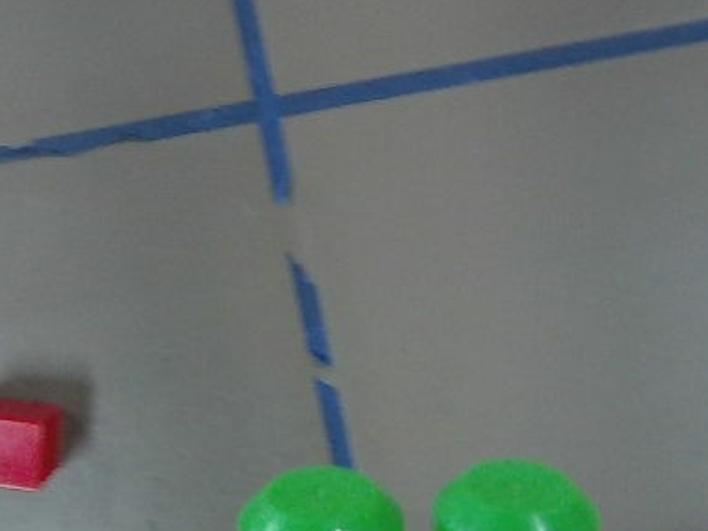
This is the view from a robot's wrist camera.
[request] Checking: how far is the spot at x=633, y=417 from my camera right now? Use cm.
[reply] 40.9 cm
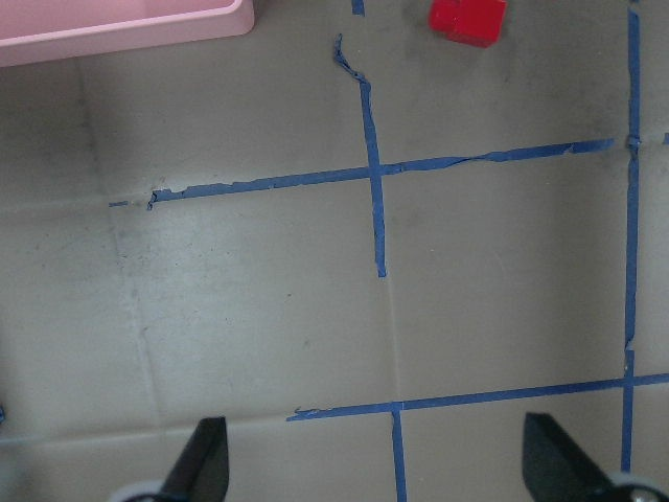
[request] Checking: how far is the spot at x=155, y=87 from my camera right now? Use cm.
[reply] 43.3 cm
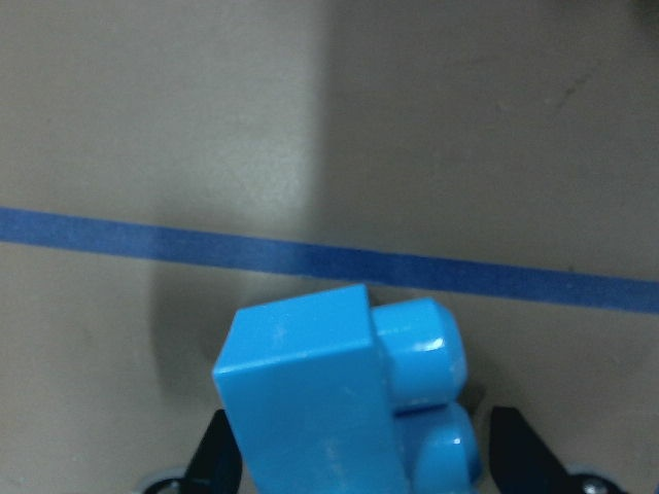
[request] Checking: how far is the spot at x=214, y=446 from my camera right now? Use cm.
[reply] 12.5 cm
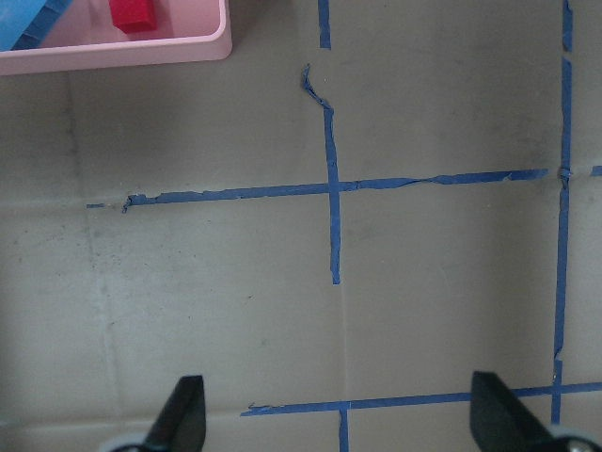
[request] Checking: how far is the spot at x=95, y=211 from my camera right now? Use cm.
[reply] 44.4 cm
